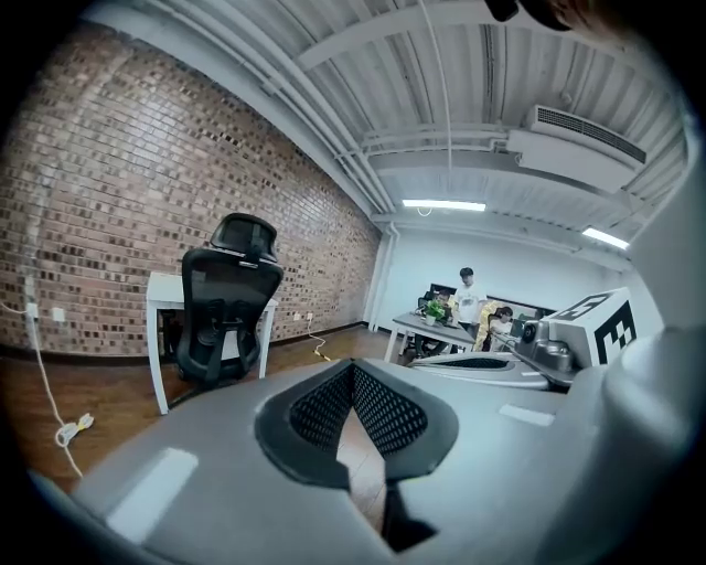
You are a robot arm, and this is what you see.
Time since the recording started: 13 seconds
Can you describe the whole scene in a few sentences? A wide fisheye view shows a room with a brick wall on the left, a wooden floor and a pale ceiling with exposed pipes and strip lights. A black mesh office chair stands by a white desk, and a few people are gathered around a table in the background. Grey and black gripper parts fill the foreground.
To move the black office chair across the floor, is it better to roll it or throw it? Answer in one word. Roll
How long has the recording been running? The recording has been running for 13 seconds.
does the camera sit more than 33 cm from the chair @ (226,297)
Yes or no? yes
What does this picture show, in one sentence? It shows a fisheye view of an office-like room with a brick wall, desks, a black chair and people in the background, seen past a gripper in the foreground.
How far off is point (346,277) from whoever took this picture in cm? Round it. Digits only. 307
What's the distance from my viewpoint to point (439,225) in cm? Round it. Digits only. 286
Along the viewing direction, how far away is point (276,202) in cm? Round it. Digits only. 155
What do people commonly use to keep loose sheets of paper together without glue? People commonly use a paper clip or a staple.
